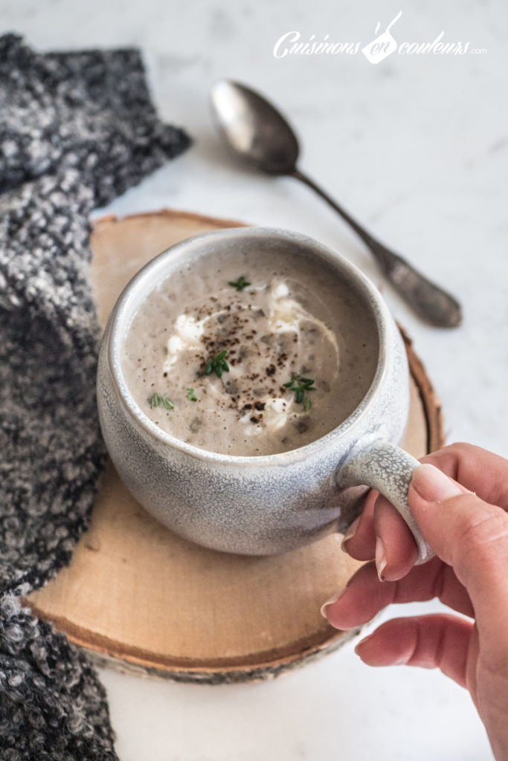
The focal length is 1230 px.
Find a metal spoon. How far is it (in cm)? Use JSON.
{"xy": [282, 159], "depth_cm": 62.7}
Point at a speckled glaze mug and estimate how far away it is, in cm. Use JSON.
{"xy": [271, 478], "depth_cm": 41.0}
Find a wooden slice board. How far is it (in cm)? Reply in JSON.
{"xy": [179, 576], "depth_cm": 46.6}
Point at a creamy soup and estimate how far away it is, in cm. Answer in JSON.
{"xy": [251, 352], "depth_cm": 45.2}
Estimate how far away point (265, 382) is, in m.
0.443
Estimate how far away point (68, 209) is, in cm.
53.8
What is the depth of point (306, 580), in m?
0.467
